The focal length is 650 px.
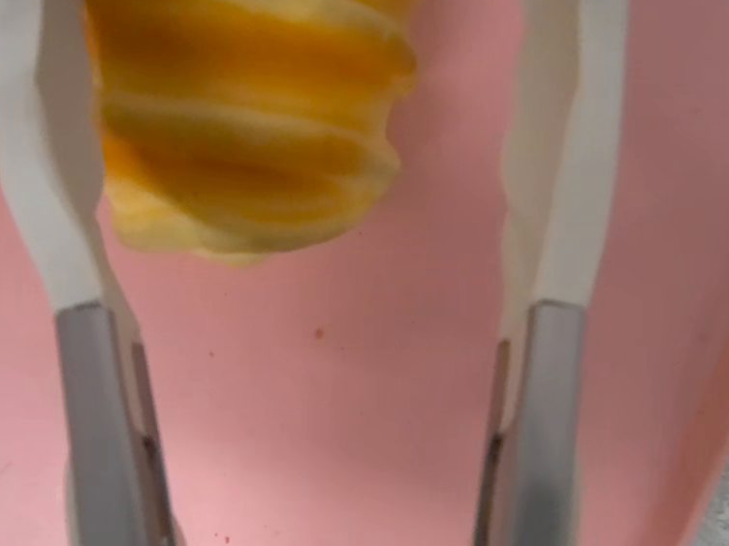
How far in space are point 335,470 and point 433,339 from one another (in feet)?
0.127

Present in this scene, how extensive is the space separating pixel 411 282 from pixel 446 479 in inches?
1.87

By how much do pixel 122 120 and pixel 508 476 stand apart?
8.3 centimetres

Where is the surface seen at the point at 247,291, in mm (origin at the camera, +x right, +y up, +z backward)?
(-28, -5, -152)

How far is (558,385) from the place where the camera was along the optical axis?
0.244 ft

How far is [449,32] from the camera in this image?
156 millimetres

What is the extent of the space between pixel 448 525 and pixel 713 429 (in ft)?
0.224

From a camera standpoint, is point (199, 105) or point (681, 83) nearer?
point (199, 105)

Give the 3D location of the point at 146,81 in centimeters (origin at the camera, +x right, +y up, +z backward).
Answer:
(-3.6, 2.8, -11.1)

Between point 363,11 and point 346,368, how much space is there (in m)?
0.073

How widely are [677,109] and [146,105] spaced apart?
121 mm

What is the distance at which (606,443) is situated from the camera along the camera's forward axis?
16.6 cm

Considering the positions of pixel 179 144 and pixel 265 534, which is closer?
pixel 179 144

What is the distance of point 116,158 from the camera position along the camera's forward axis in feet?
0.374

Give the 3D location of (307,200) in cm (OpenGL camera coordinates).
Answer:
(-1.1, 1.1, -12.0)

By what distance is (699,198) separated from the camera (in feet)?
0.545

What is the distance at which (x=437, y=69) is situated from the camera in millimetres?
156

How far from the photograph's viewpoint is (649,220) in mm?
165

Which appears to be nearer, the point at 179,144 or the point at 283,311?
the point at 179,144

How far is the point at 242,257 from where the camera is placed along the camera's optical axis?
122 mm

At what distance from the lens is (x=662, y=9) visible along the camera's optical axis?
163 millimetres
